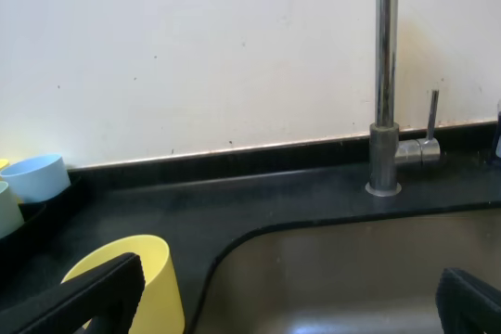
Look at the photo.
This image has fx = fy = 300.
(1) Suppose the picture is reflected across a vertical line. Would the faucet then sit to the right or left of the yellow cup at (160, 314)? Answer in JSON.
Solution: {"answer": "left"}
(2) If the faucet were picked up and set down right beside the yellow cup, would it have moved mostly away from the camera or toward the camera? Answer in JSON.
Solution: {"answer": "toward the camera"}
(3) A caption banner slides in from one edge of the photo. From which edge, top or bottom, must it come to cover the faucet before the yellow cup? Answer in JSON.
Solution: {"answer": "top"}
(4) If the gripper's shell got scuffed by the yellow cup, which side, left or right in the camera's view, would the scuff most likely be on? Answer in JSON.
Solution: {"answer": "left"}
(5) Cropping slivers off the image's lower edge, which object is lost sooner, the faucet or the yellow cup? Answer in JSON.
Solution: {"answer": "the yellow cup"}
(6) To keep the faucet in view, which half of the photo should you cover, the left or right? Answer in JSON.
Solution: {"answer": "left"}
